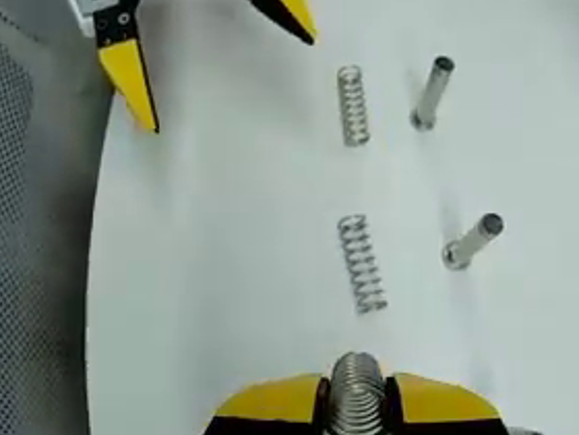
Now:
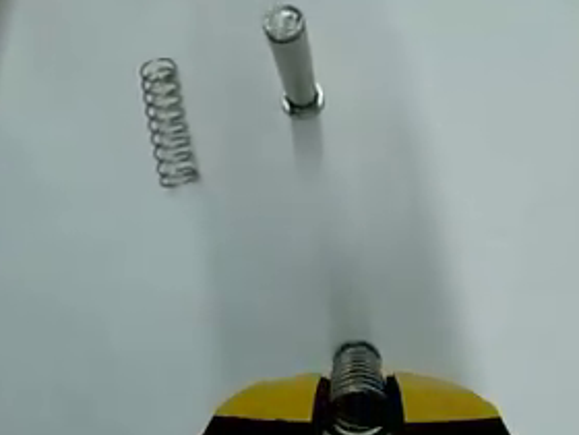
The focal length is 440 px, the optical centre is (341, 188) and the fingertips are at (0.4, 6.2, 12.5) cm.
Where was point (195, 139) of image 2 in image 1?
[379, 277]
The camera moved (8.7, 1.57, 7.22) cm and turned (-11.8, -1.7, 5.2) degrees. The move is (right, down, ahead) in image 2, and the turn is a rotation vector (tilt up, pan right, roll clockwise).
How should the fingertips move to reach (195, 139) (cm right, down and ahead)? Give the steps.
Same point in image 1: (379, 277)
Lens distortion: small
Without the rotation = (379, 277) rotated by (11.8, 1.7, -5.2) degrees = (395, 181)
Disparity in x = 395 − 195 = 200 px
Pixels from centre = 395 − 341 = 54 px
Depth = (focal length × move right − pixels from centre × move ahead) / disparity = (440 × 8.7 − 54 × 7.22) / 200 = (3828 − 389.88) / 200 = 3438.12 / 200 = 17.2 cm
Right of the camera ≈ -6.0 cm
Down from the camera ≈ -2.0 cm
From the fingertips = (right, down, depth) − fingertips = (-6.0, -2.0, 17.2) − (0.4, 6.2, 12.5) = (-6.4, -8.2, 4.7) cm
Between the fingers? no
